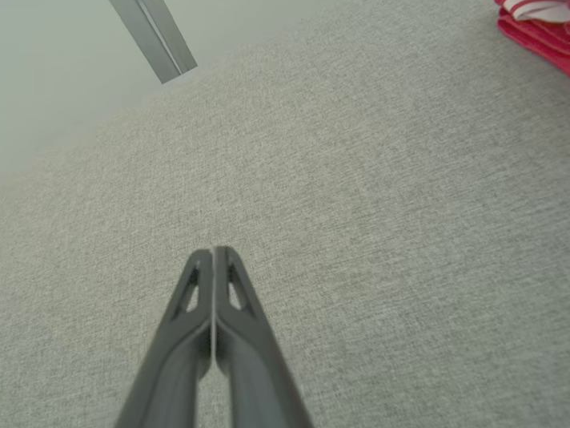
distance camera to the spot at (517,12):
23.8 centimeters
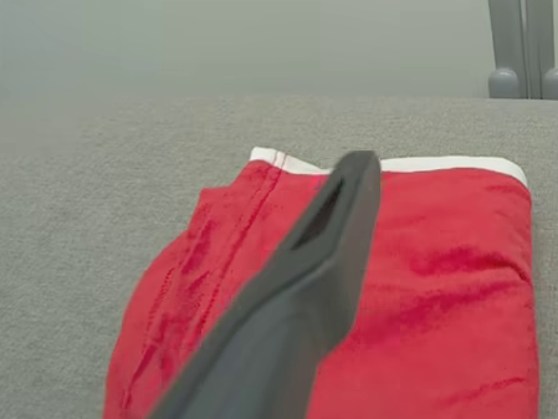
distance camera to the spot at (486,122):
40.7 centimeters
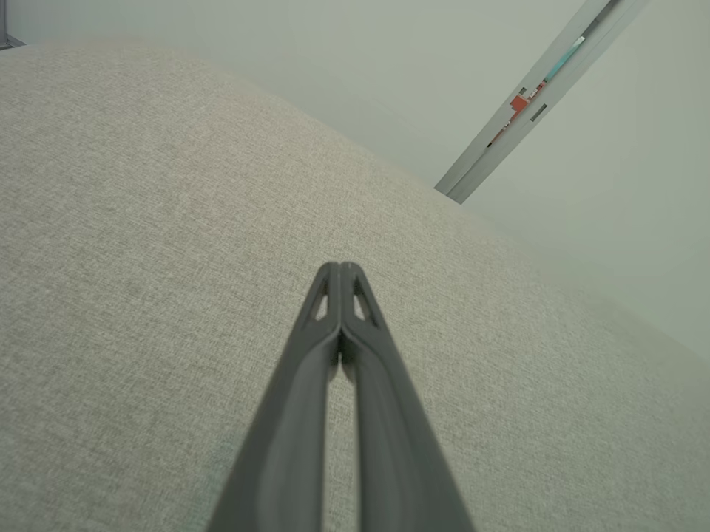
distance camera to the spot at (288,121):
37.9 centimeters
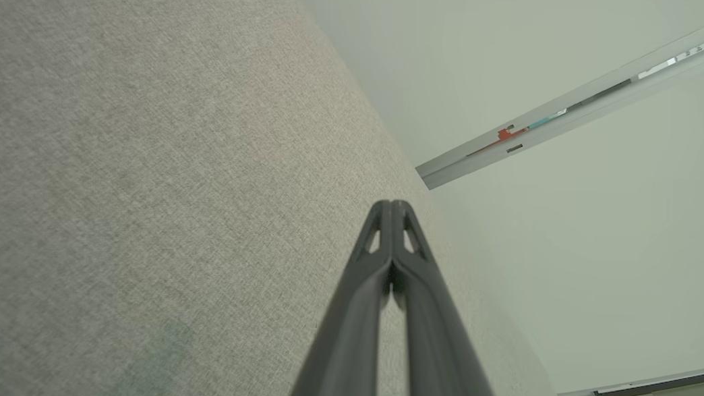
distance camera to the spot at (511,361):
45.8 centimeters
